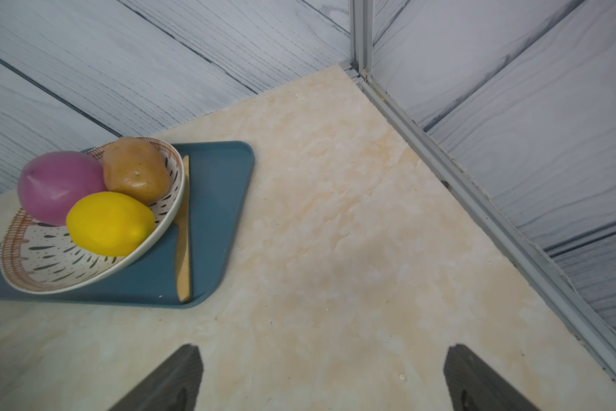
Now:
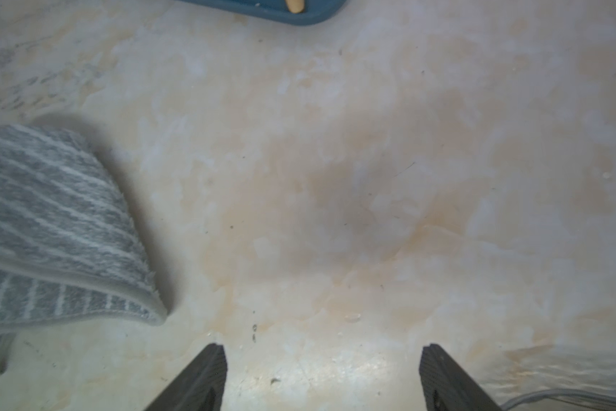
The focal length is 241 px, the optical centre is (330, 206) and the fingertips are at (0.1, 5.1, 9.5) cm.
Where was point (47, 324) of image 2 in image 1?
out of view
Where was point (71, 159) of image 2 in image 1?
out of view
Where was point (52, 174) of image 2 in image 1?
out of view
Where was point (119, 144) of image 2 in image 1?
out of view
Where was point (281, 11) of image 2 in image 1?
[174, 304]
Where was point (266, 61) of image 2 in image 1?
[162, 334]
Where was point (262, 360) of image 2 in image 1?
out of view
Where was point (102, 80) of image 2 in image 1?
[23, 378]
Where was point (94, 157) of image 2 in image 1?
out of view
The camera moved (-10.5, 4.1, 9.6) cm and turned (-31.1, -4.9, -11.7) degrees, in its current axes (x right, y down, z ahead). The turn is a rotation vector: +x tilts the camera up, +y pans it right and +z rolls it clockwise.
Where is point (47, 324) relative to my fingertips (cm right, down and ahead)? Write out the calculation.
Match in image 1: out of view, so can't triangulate
Estimated depth ≈ 17.4 cm
Right of the camera ≈ -20.5 cm
Down from the camera ≈ 7.8 cm
From the fingertips = (right, down, depth) - fingertips = (-20.5, 7.8, 17.4) - (0.1, 5.1, 9.5) = (-20.6, 2.7, 7.9) cm
Between the fingers? no
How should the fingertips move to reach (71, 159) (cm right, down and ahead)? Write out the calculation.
Match in image 1: out of view, so can't triangulate
Estimated depth ≈ 17.1 cm
Right of the camera ≈ -18.5 cm
Down from the camera ≈ -3.2 cm
From the fingertips = (right, down, depth) - fingertips = (-18.5, -3.2, 17.1) - (0.1, 5.1, 9.5) = (-18.6, -8.3, 7.6) cm
Between the fingers? no
